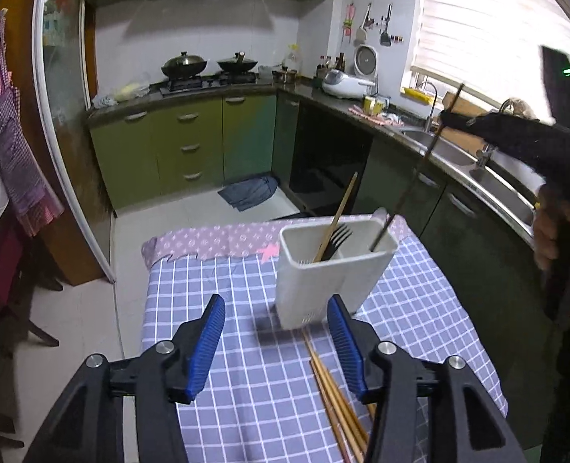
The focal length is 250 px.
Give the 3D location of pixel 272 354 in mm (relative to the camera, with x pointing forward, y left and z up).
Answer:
(324, 16, -178)

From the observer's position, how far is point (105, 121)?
1.071 metres

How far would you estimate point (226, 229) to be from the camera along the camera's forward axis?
508mm

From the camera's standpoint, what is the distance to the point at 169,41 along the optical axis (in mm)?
1310

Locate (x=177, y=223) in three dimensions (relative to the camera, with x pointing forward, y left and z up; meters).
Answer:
(1.557, 0.722, 0.056)

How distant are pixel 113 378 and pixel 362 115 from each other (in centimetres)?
127.4

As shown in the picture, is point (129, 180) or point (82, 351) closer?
point (82, 351)

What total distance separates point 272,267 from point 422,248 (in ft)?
1.189

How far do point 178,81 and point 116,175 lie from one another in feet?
2.544

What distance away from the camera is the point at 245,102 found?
4.880 ft

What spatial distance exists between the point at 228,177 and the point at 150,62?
46.11 inches

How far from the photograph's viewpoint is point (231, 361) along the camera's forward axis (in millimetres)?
309

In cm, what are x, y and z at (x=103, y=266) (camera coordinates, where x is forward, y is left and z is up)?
(104.4, 96.2, -17.8)

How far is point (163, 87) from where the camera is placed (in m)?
1.420

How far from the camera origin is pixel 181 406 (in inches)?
9.67

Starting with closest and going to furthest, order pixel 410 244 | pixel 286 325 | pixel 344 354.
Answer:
pixel 344 354
pixel 286 325
pixel 410 244

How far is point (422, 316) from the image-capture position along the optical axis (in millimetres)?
389

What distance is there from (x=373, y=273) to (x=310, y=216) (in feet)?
4.595

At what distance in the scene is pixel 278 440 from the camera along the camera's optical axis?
22.9 cm

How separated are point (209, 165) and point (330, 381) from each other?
166.7cm

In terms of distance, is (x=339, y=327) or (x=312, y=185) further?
(x=312, y=185)

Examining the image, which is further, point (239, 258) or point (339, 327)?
point (239, 258)

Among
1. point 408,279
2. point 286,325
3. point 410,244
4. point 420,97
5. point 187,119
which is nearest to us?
point 286,325
